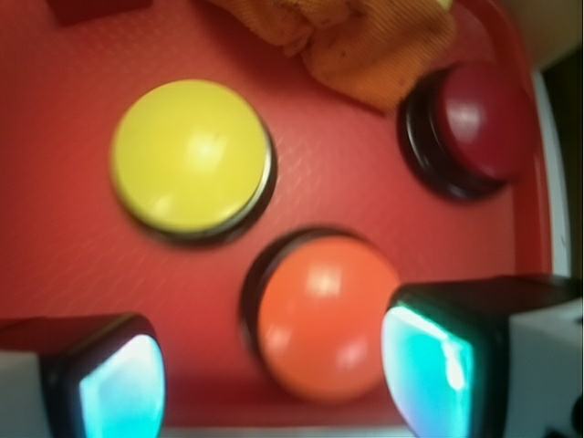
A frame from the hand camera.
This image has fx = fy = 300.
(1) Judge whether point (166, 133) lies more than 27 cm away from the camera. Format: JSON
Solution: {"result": false}
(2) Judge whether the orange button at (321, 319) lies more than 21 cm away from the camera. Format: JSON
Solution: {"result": false}
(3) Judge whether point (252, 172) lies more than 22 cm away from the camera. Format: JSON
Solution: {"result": false}
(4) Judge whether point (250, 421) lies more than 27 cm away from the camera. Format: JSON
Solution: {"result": false}
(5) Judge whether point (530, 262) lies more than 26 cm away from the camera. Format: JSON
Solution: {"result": false}
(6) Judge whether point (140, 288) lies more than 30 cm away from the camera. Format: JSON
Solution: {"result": false}
